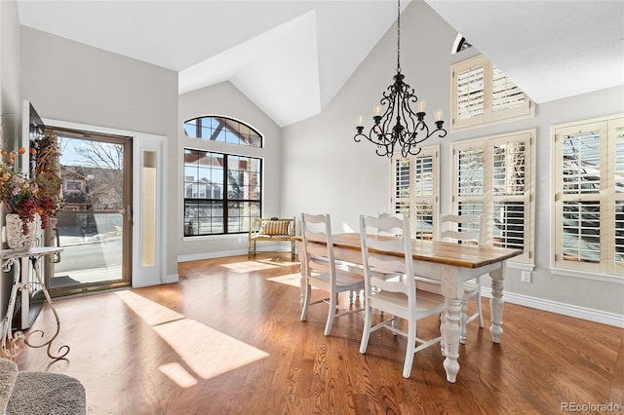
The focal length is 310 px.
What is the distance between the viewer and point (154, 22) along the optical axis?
3.61 metres

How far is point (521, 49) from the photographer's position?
2701 millimetres

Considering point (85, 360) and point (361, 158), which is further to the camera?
point (361, 158)

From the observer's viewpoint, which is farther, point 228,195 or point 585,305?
point 228,195

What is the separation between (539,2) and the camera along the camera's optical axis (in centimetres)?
225

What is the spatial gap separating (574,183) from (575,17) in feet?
5.20

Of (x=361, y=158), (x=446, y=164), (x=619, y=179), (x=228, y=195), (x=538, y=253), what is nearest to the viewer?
(x=619, y=179)

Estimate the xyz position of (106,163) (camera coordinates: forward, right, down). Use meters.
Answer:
(3.92, -2.63, -0.57)

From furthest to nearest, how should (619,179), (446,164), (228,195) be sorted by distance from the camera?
(228,195) → (446,164) → (619,179)

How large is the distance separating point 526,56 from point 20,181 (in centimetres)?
413

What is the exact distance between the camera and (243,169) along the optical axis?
6.72 metres

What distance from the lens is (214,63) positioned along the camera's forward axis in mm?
4742

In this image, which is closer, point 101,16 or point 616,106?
point 616,106

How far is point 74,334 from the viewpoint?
259 cm

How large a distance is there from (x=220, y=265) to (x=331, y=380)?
3.96 metres

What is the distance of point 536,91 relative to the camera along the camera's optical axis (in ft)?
10.4

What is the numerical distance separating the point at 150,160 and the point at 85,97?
0.99 meters

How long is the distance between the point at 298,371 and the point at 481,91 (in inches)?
149

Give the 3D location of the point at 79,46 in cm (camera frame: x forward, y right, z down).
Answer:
(357, -272, -189)

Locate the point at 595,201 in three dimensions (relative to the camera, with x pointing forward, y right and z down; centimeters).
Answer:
(295, 273, -6)

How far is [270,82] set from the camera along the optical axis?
236 inches

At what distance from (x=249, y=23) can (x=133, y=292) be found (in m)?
3.74

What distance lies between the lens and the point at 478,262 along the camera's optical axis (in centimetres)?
191
